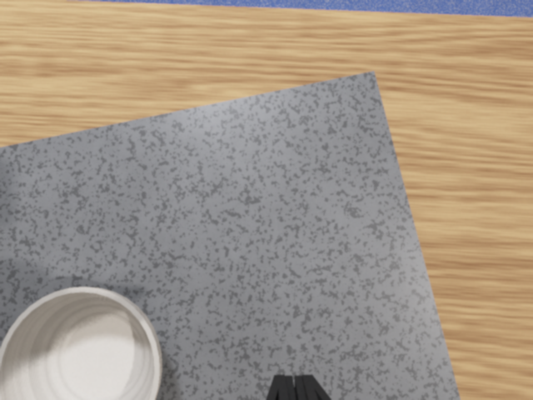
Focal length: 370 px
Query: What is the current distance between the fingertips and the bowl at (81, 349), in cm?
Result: 19.3
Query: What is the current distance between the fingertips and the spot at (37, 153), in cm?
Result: 25.5
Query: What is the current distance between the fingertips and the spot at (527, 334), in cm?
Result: 21.8
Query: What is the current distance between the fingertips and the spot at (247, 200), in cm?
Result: 16.1
